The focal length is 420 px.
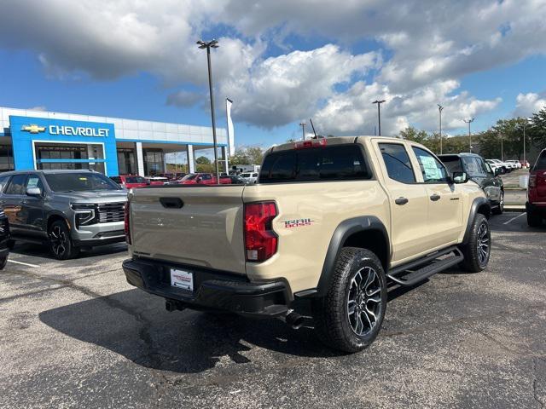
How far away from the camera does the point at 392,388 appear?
289cm

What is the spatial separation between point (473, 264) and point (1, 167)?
151 ft

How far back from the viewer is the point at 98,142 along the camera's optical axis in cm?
3744

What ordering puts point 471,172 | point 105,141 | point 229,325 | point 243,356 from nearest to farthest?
point 243,356, point 229,325, point 471,172, point 105,141

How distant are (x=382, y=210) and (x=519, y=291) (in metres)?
2.40

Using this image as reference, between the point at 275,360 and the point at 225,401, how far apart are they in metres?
0.68

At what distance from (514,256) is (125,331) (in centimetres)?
601

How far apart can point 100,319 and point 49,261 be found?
4267 millimetres

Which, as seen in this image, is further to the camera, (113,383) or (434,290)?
(434,290)

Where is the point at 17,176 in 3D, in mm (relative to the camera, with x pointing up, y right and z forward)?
(609, -5612, 9273)

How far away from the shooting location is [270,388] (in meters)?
2.96

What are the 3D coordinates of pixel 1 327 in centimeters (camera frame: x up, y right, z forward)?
(-129, -283, 440)

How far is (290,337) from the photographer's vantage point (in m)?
3.84

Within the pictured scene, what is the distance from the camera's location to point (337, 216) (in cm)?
332

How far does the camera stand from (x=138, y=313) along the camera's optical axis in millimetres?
4629

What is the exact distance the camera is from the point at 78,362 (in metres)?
3.50

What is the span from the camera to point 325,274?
3166 millimetres

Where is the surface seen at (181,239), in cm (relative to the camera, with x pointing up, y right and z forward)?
(-27, -73, 334)

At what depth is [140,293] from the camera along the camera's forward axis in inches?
211

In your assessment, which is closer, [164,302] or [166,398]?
[166,398]

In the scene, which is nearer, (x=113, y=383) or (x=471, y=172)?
(x=113, y=383)

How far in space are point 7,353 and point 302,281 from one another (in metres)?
2.78

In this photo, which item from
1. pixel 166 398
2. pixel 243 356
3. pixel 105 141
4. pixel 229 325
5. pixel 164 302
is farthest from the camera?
pixel 105 141
